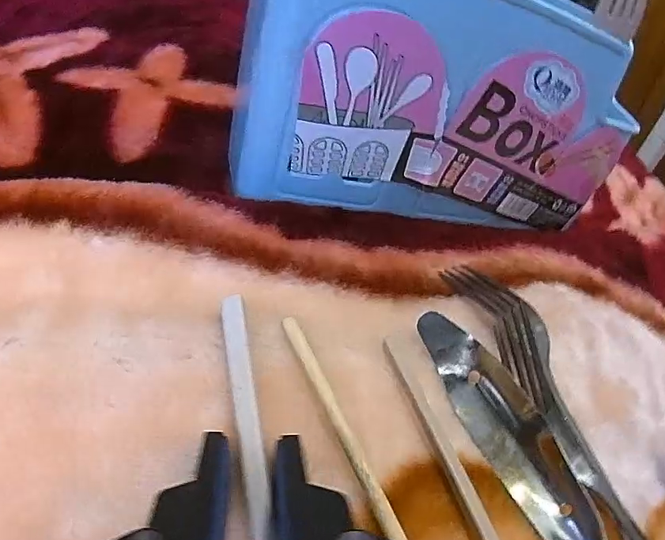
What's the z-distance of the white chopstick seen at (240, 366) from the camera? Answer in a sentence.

That's 132 millimeters.

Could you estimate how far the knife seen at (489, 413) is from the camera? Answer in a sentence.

The knife seen at (489, 413) sits about 146 millimeters away.

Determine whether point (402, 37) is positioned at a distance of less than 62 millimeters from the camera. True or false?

false

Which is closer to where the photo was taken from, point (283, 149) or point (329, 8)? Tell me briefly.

Should be point (329, 8).

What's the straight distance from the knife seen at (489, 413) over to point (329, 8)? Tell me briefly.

approx 136 millimeters

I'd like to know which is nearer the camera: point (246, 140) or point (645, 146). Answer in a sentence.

That would be point (246, 140).

